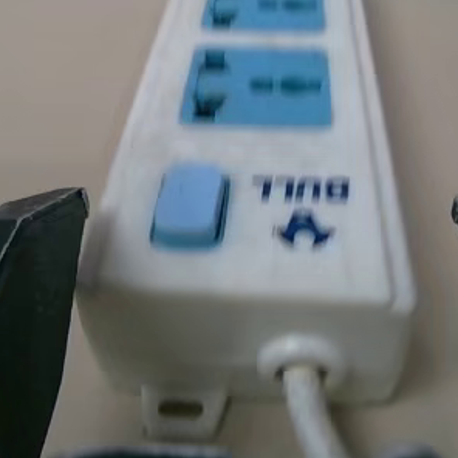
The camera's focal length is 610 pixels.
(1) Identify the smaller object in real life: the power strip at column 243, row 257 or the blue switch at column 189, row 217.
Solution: blue switch
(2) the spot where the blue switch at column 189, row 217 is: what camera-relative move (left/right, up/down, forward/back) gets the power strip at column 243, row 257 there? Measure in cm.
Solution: left by 1.0; up by 0.7; forward by 0.2
